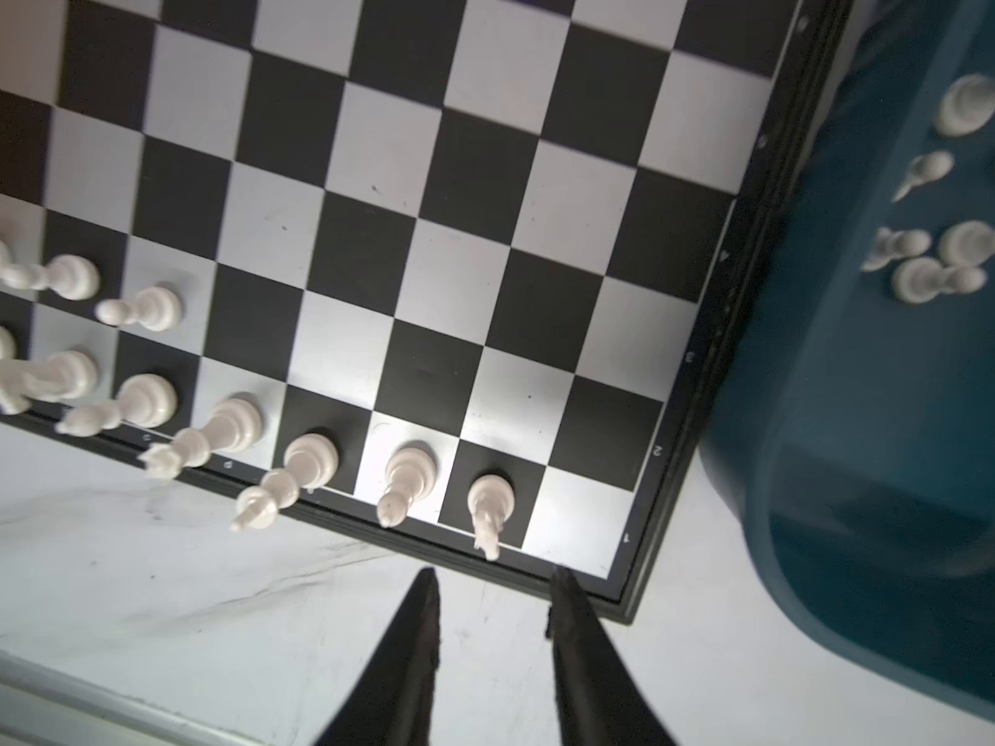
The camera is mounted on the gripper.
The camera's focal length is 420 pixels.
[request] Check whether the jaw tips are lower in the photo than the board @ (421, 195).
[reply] Yes.
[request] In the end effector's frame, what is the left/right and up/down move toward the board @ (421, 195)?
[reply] Move 1in left and 3in up.
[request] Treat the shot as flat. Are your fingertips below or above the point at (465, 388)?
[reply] In the shot, the fingertips are below the point at (465, 388).
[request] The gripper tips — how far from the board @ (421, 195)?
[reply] The board @ (421, 195) is 5in away.
